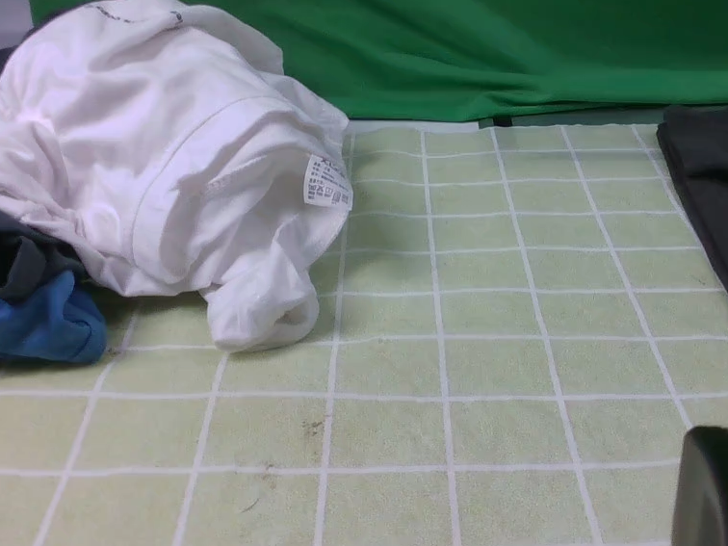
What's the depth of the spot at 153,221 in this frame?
~39.4 centimeters.
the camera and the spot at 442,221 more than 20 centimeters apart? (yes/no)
Yes.
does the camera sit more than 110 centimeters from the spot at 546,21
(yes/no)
No.
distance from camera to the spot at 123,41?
~44.9 centimeters.
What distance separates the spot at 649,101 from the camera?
~60.4 centimeters.
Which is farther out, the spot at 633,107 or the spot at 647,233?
The spot at 633,107.
